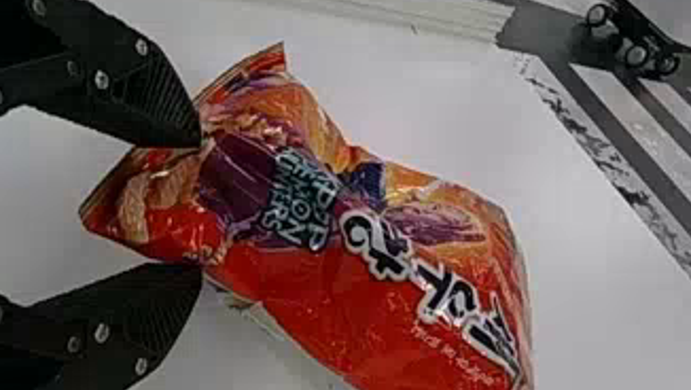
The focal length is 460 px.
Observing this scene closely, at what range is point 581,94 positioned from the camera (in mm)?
2824

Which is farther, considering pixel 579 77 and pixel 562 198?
pixel 579 77

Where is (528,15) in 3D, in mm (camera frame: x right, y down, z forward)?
(1342, -1312, 3364)

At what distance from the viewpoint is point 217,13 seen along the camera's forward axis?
36.6 cm

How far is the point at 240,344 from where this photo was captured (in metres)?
0.21

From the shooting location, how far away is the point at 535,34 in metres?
3.15

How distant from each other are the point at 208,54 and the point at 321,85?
0.09 metres

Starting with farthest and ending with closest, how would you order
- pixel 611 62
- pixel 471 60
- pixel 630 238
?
pixel 611 62
pixel 471 60
pixel 630 238

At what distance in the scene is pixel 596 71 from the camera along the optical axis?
324.8 cm

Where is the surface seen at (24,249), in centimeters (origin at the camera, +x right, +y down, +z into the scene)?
(-13.8, 2.3, 19.7)

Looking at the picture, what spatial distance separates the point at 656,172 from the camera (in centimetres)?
256.1

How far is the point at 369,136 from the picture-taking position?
1.144ft

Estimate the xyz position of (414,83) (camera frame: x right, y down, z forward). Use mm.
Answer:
(64, -103, 429)

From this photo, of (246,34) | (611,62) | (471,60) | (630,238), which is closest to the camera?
(246,34)

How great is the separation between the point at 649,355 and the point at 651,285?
0.266ft

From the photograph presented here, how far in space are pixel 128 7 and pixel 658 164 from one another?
120.50 inches

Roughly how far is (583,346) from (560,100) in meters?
2.62

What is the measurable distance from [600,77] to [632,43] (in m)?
0.97

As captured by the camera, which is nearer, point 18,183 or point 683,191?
point 18,183

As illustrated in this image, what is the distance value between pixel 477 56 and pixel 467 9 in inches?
2.12

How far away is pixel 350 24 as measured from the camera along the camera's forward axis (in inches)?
17.61

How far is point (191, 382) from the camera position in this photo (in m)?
0.19

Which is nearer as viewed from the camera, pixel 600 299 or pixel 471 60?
pixel 600 299
